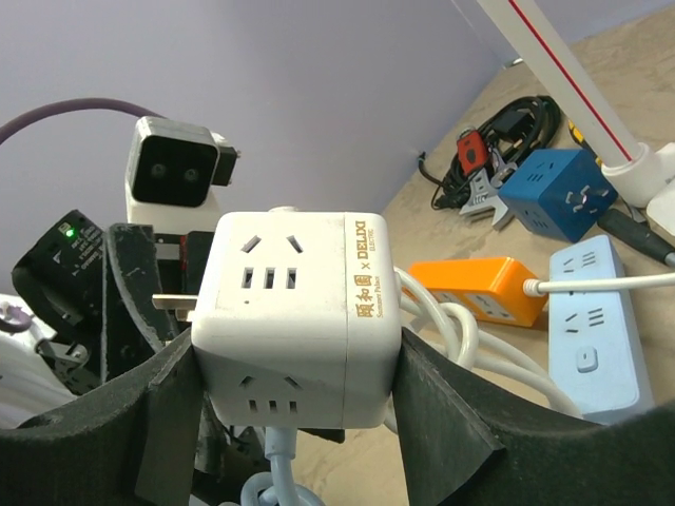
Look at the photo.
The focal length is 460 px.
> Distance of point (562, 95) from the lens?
333 mm.
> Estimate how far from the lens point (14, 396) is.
435 mm.
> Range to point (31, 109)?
625 mm.
